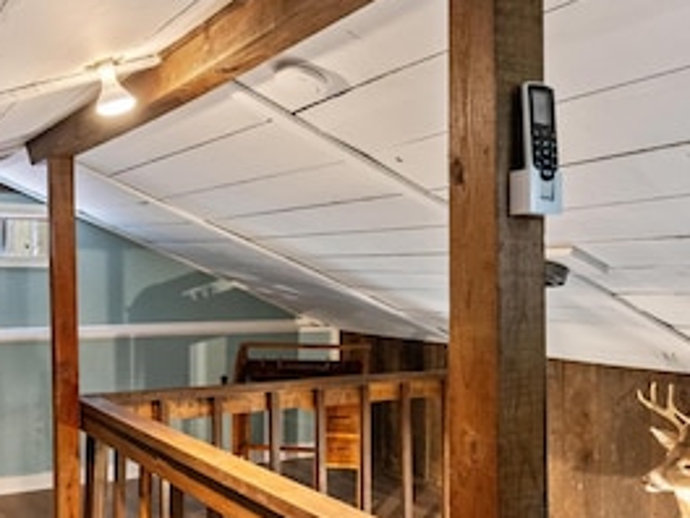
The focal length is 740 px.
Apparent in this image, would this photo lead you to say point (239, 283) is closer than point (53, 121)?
No

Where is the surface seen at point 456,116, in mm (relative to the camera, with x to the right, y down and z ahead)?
(130, -174, 942)

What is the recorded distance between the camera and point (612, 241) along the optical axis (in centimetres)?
215

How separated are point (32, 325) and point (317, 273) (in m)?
1.93

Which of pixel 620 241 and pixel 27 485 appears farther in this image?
pixel 27 485

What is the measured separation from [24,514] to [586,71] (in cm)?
366

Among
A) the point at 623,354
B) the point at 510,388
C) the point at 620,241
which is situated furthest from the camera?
the point at 623,354

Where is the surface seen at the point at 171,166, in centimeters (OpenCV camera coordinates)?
(-66, -35, 276)

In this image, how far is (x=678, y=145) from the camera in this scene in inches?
62.0

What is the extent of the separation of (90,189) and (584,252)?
246 centimetres

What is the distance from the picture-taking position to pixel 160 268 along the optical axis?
487cm

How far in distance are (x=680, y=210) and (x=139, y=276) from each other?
12.0ft

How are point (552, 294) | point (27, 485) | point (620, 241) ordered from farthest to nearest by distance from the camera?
1. point (27, 485)
2. point (552, 294)
3. point (620, 241)

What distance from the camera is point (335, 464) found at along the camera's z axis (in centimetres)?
408

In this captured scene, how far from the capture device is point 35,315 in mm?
4349

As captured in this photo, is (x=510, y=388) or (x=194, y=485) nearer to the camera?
(x=510, y=388)

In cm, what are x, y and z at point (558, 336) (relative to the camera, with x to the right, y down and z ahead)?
(90, 34, 334)

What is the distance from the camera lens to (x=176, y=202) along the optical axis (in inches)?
127

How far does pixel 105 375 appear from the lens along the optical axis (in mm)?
4609

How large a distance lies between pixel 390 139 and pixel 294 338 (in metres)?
3.59

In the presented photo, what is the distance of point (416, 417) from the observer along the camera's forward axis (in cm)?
463

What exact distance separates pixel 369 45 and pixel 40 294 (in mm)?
3475

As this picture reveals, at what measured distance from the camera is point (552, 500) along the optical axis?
382 centimetres
